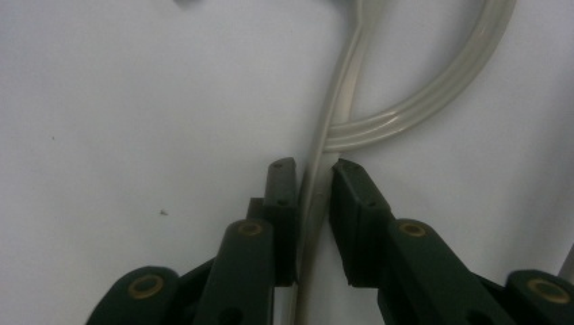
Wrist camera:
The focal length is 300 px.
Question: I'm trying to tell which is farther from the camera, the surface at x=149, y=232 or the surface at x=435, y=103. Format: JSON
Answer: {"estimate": "surface at x=149, y=232"}

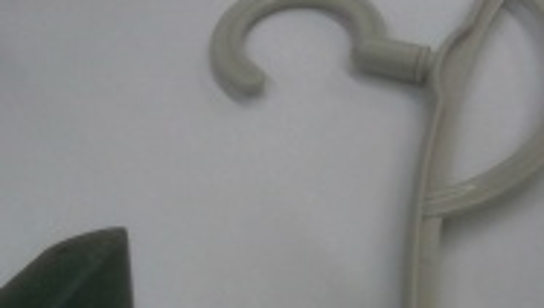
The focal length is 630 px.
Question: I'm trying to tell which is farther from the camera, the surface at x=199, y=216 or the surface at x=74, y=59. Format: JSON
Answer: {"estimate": "surface at x=74, y=59"}

